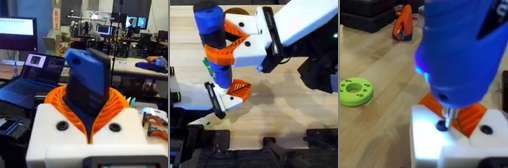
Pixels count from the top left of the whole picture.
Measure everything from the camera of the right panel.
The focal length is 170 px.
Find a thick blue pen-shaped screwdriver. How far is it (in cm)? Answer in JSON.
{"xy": [466, 46], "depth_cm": 9.8}
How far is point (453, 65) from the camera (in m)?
0.106
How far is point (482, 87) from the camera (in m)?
0.119
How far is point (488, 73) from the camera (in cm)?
11.2
